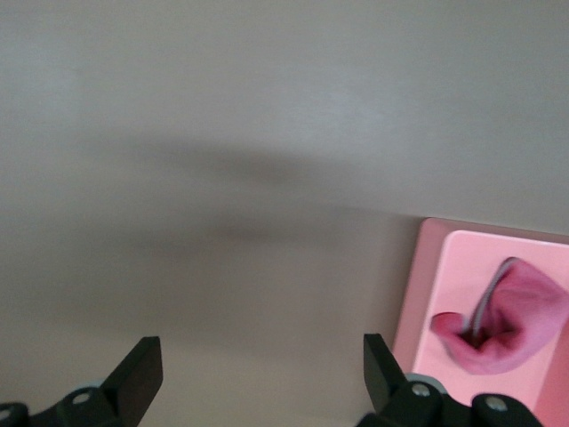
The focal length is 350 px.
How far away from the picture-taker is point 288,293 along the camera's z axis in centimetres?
48.6

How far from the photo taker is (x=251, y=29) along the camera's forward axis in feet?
1.362

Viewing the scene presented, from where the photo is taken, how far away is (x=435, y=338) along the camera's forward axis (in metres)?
0.485

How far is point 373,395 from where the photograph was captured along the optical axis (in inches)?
5.24

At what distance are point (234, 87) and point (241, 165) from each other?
0.097m

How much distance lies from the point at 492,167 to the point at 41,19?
0.596 metres

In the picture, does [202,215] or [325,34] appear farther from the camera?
[202,215]

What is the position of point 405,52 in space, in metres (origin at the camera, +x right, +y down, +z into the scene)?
(0.144, -0.195, 0.412)

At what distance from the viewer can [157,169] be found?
45.8 cm

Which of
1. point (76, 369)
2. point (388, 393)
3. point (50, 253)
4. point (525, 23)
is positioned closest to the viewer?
point (388, 393)

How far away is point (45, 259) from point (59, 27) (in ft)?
1.028

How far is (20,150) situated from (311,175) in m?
0.396

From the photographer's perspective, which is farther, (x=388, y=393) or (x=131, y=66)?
(x=131, y=66)

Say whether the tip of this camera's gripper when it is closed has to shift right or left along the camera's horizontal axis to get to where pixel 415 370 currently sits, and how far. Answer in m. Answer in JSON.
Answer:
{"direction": "right", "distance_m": 0.159}

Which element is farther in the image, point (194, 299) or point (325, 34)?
point (194, 299)

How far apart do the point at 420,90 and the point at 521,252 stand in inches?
9.98

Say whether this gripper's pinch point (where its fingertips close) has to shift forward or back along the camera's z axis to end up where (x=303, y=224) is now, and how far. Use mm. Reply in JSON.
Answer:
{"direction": "forward", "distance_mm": 300}

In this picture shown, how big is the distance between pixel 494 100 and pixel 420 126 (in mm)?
94

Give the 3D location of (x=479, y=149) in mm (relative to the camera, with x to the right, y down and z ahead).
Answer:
(243, -82, 431)

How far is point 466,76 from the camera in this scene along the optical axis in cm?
41.4

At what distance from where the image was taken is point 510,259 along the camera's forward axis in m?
0.452

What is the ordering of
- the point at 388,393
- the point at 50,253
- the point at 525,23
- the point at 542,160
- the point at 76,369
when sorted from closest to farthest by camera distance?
the point at 388,393 < the point at 525,23 < the point at 542,160 < the point at 50,253 < the point at 76,369

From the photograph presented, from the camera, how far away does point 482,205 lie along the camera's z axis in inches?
17.56

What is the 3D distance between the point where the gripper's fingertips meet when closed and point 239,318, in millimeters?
350

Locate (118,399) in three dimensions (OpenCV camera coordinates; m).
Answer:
(-0.056, 0.061, 0.113)

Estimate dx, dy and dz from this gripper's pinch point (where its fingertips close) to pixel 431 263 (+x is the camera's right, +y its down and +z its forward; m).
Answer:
(0.177, -0.004, 0.228)

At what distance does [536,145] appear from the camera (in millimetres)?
426
